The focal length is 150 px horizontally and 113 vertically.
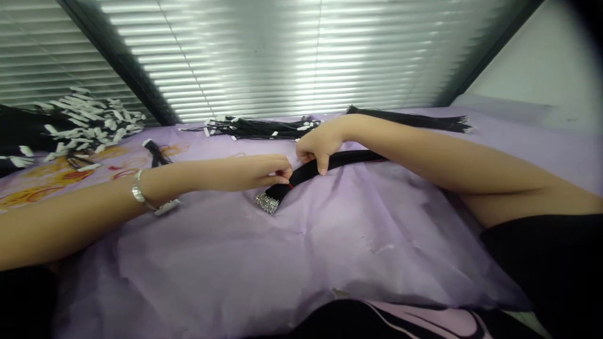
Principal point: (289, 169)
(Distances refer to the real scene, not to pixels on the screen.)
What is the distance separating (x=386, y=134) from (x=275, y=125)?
1.060 feet

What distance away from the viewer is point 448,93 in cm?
55.3

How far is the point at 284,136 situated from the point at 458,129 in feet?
1.434

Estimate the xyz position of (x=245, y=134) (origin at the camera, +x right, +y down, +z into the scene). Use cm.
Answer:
(-12.2, -12.8, 41.2)

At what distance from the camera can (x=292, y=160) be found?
307 millimetres

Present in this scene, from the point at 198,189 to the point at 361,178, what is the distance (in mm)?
221

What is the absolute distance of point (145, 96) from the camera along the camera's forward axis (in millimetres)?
456

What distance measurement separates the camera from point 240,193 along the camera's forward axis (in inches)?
8.96

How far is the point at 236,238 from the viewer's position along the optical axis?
166 millimetres

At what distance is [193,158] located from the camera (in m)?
0.322

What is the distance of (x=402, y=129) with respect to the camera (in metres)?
0.171

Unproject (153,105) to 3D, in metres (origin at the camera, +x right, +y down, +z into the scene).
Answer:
(-0.444, -0.278, 0.483)

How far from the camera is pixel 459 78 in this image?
1.685 ft

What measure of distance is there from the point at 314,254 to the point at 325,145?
0.172 m

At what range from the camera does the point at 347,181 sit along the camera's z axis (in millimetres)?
229

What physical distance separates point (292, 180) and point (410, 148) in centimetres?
15.6

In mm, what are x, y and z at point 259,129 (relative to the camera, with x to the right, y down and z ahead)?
(-87, -151, 425)
